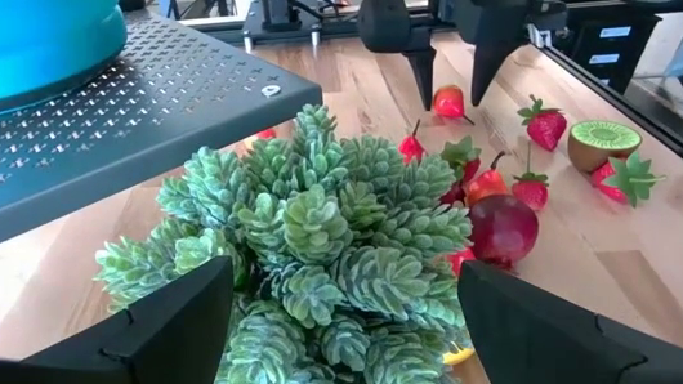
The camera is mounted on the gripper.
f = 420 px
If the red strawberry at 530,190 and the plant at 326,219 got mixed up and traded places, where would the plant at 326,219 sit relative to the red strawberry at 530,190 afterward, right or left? Right
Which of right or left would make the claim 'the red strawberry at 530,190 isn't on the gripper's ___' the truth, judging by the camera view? Left
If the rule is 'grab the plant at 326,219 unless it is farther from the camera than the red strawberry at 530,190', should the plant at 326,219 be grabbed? Yes
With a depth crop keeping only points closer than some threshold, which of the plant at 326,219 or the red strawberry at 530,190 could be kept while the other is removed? The plant
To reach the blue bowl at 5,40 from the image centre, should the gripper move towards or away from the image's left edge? Towards
